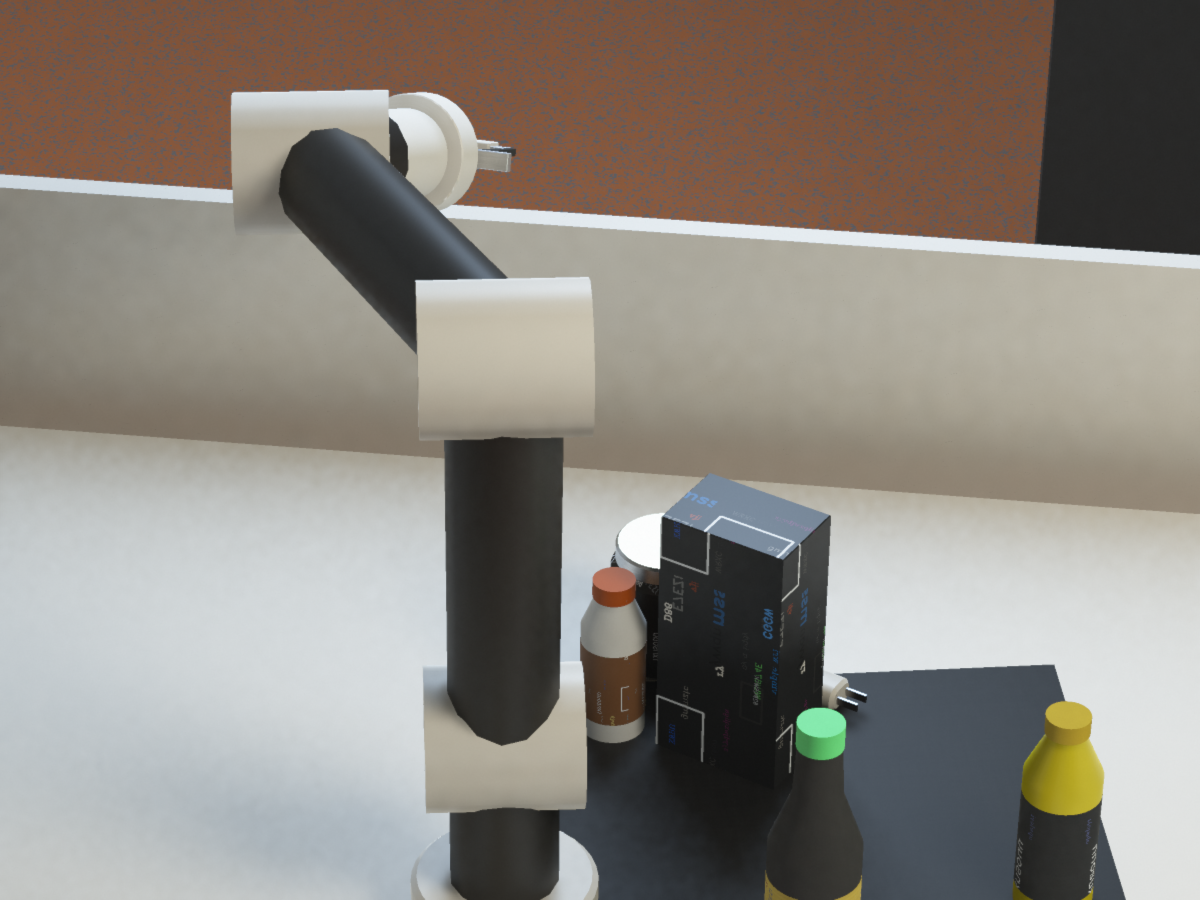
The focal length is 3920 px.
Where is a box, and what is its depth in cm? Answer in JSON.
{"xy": [740, 626], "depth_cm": 264.4}
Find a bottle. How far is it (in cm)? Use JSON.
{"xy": [614, 658], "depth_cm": 270.3}
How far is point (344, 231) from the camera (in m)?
2.426
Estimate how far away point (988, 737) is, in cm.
275.2
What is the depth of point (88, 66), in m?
5.449
